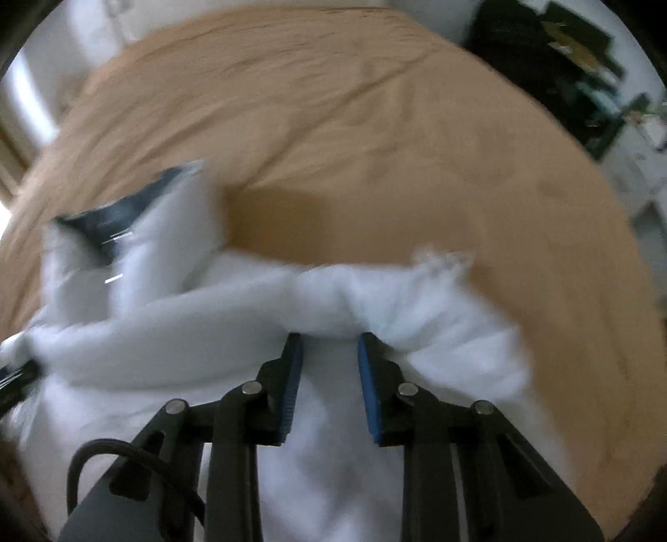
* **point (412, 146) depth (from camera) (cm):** 22.2
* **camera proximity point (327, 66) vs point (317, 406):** point (317, 406)
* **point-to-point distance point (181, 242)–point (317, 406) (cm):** 12.9
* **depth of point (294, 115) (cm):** 24.3
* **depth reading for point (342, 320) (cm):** 13.5
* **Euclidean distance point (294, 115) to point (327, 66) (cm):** 18.4
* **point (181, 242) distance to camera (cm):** 14.3
